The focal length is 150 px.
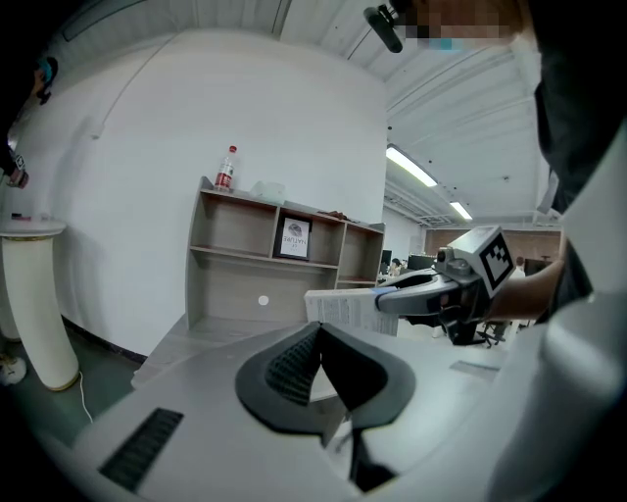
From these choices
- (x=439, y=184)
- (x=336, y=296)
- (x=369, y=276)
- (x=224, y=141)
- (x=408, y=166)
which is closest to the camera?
(x=336, y=296)

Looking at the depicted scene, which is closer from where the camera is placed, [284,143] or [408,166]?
[284,143]

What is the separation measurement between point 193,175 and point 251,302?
64.8 centimetres

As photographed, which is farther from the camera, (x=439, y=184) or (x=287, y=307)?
(x=439, y=184)

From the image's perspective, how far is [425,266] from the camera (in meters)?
2.206

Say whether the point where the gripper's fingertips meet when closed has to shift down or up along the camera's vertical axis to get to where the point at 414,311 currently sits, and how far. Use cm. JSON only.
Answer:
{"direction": "down", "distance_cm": 2.3}

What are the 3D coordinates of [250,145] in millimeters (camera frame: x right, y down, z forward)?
(-310, -503, 589)

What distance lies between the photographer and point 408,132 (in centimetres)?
151.6

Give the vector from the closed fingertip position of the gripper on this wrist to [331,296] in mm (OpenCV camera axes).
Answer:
(15, 12, 93)

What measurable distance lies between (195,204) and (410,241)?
514.6cm

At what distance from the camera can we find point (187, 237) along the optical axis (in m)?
0.530

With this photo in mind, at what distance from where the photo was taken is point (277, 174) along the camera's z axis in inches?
25.59

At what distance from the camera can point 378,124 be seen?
86.4 cm

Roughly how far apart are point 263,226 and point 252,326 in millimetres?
462

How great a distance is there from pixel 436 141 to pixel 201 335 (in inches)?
119.05

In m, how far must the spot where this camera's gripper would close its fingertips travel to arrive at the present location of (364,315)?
0.112

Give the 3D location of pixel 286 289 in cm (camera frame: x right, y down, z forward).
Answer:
(-14.1, 19.4, 70.9)

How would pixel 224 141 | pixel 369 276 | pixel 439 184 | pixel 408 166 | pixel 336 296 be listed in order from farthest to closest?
pixel 439 184 > pixel 408 166 > pixel 369 276 > pixel 224 141 > pixel 336 296

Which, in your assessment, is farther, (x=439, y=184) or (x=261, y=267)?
(x=439, y=184)

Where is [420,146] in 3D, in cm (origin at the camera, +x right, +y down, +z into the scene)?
(159.0, -156.7, 167.2)

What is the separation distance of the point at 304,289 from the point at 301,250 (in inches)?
8.29

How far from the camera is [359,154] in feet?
2.647

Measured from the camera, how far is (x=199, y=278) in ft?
1.745

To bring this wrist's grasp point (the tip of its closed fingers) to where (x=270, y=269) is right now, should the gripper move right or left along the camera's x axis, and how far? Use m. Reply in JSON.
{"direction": "left", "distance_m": 0.215}

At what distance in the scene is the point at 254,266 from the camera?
64.3cm

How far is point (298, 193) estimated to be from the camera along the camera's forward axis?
0.695 meters

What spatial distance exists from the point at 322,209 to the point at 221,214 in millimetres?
482
